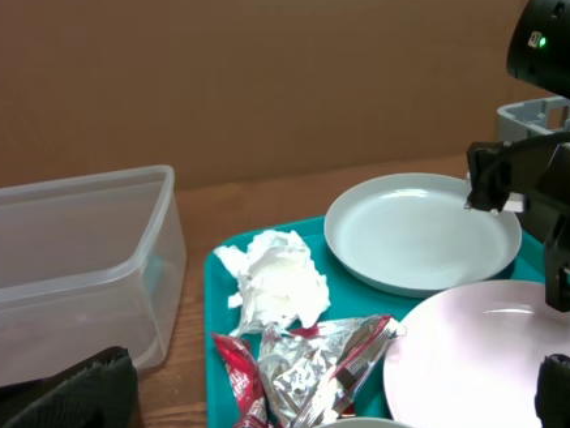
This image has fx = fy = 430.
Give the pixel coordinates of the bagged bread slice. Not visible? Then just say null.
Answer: null
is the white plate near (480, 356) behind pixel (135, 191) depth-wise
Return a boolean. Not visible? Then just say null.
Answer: false
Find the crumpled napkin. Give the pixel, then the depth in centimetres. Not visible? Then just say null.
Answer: (274, 283), 33.3 centimeters
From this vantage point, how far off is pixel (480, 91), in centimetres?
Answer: 57.5
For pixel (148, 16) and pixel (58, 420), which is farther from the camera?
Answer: pixel (148, 16)
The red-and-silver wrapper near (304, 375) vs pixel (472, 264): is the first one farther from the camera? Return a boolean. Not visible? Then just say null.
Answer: false
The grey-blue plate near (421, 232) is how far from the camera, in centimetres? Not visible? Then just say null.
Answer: 43.0
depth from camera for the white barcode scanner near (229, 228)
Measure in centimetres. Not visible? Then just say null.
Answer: null
